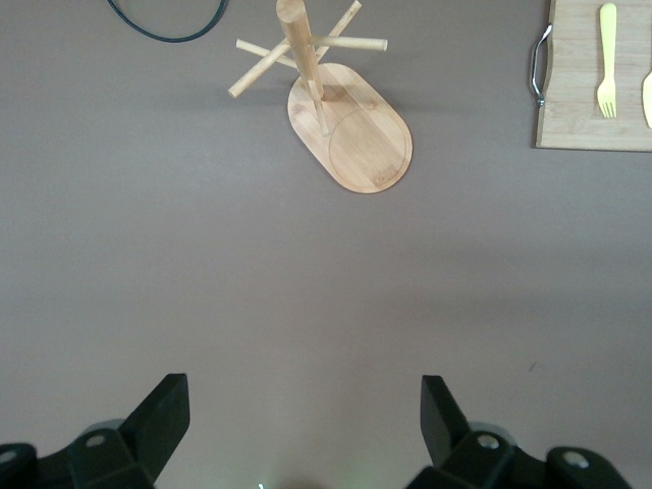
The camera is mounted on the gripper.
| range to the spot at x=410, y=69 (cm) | 60.7 |
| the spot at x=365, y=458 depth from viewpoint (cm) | 69.9 |
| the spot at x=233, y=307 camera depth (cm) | 67.0 |
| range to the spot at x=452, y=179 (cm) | 62.8 |
